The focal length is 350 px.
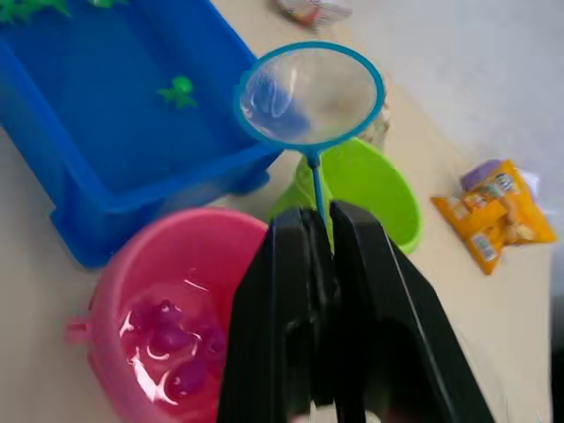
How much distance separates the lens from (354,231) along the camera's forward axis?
70 mm

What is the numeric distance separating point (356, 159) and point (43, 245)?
0.809 feet

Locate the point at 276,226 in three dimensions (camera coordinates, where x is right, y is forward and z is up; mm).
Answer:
(-1, 74, -4)

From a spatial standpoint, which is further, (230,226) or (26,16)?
(26,16)

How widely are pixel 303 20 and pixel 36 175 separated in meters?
0.478

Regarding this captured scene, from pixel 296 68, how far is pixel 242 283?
151mm

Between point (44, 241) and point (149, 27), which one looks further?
point (149, 27)

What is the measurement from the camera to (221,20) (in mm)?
307

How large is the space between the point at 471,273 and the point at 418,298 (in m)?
0.501

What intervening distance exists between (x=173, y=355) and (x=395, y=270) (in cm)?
18.1

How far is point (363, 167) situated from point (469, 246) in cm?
29.4

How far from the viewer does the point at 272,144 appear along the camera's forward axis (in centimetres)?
18.0

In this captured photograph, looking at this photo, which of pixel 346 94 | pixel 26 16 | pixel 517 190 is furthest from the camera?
pixel 517 190

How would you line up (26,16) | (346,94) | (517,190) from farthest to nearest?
(517,190) → (26,16) → (346,94)

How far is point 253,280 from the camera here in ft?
0.214

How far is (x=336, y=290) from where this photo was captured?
0.066m

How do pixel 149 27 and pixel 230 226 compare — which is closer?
pixel 230 226

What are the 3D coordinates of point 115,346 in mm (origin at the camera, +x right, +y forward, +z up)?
(-70, 142, -57)

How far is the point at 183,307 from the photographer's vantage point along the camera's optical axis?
21.5 cm

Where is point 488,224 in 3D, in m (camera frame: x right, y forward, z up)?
(0.297, 0.494, -0.022)

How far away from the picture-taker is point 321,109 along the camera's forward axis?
7.00 inches

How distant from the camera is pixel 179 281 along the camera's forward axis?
0.218 meters

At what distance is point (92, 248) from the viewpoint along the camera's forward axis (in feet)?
0.702
